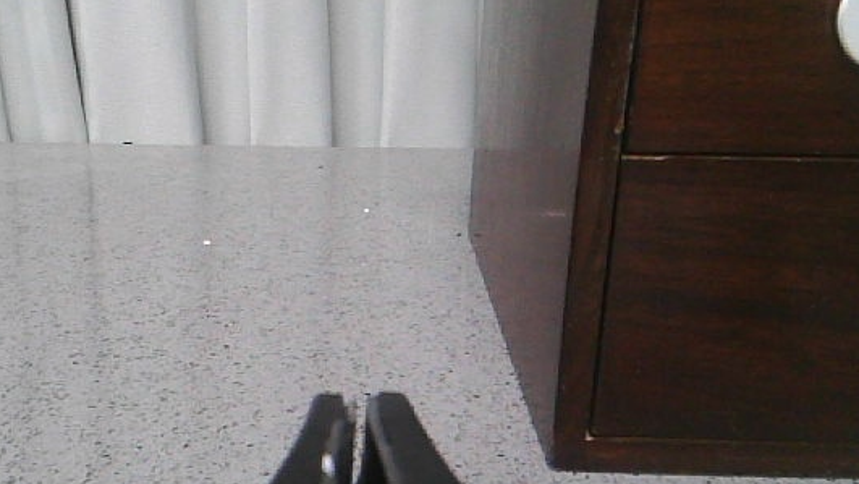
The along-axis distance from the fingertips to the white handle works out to 140 millimeters.
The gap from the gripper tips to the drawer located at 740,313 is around 194 millimeters.
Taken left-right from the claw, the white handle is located 145 millimeters to the right.
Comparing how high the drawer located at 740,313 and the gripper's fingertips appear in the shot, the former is higher.
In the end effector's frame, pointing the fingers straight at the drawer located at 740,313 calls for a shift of 128 millimeters to the right and 48 millimeters down.
